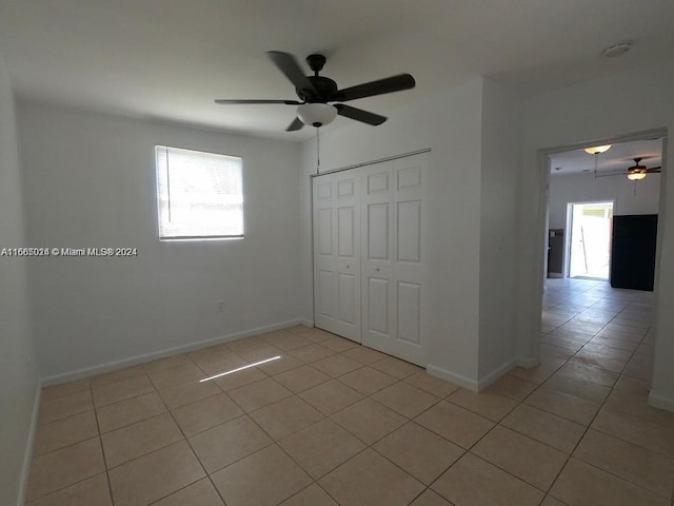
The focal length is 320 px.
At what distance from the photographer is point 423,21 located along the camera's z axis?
1.80 m

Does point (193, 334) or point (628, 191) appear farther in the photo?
point (628, 191)

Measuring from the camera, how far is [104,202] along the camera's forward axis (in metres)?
3.13

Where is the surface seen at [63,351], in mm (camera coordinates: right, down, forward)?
(-2556, 921, 2980)

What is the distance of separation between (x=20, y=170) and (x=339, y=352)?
11.0 ft

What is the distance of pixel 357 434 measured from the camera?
85.8 inches

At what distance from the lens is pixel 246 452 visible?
6.66ft

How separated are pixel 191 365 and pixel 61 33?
287 centimetres

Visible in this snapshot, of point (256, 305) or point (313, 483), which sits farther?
point (256, 305)

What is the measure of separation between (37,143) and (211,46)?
204 centimetres

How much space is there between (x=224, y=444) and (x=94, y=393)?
154cm

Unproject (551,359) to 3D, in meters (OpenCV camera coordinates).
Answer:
(2.22, 1.11, 3.30)

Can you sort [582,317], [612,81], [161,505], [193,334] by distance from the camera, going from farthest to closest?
1. [582,317]
2. [193,334]
3. [612,81]
4. [161,505]

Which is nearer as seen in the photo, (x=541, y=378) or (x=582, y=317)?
(x=541, y=378)

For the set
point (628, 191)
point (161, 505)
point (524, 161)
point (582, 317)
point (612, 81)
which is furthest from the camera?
point (628, 191)

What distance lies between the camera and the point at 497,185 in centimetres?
276

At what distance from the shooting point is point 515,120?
2898 mm

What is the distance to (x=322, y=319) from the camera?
4395mm

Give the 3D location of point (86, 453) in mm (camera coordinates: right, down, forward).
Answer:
(-1602, 1285, 2041)

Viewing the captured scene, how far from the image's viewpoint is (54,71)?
2271 mm

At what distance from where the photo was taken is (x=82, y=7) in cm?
165

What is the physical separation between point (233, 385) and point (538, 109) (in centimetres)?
375

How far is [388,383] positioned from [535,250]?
188 cm
